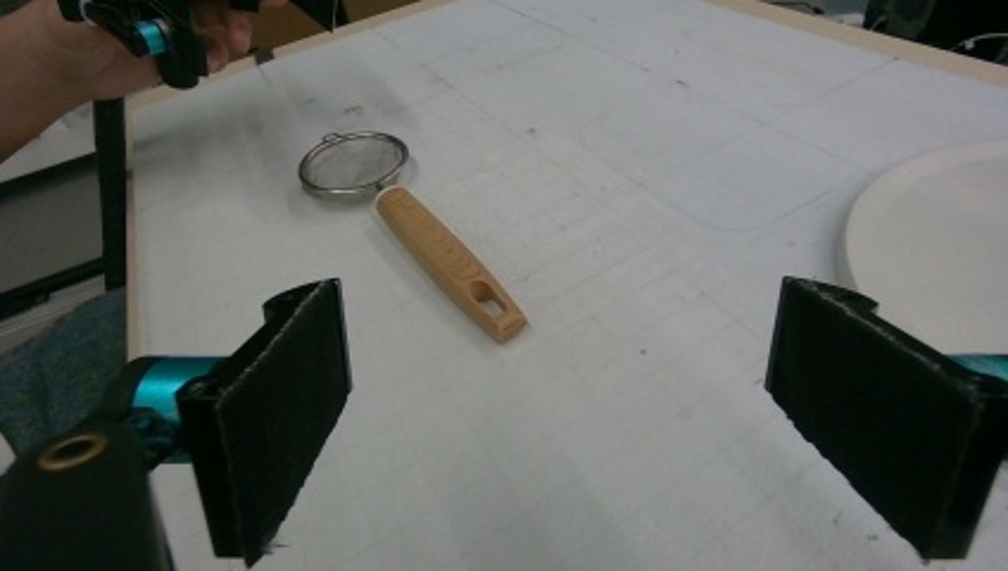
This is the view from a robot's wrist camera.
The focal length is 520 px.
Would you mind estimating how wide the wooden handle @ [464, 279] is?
0.8 inches.
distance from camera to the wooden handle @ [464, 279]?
9.2 inches.
